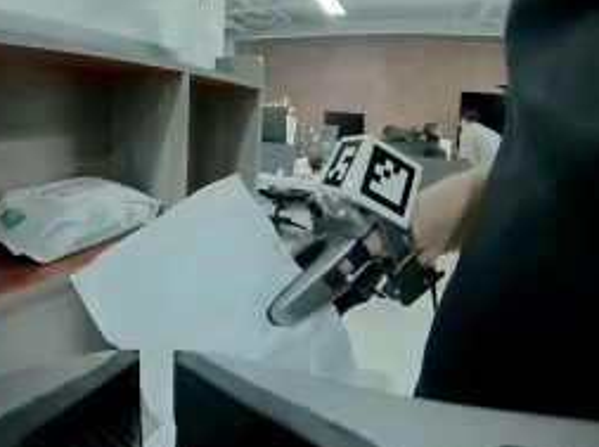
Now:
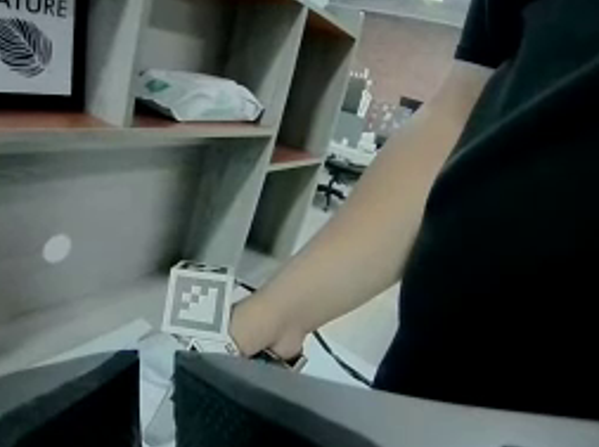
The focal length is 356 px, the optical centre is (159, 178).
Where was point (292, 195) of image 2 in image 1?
hidden
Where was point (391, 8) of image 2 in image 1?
[298, 31]
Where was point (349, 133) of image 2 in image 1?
[281, 163]
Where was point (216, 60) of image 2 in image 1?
[98, 154]
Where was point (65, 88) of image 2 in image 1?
out of view
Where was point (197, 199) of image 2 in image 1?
hidden
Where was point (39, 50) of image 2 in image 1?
out of view
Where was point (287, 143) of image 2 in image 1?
hidden
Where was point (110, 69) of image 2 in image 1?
out of view
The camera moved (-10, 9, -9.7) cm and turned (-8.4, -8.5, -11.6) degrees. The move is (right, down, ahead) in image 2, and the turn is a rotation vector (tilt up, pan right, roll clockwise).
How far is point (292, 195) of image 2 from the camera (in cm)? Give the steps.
Match in image 1: hidden, so can't triangulate
Estimated depth ≈ 84.0 cm
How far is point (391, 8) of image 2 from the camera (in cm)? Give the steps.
Match in image 1: (298, 31)
Lens distortion: too large to triangulate
Estimated depth ≈ 389.9 cm
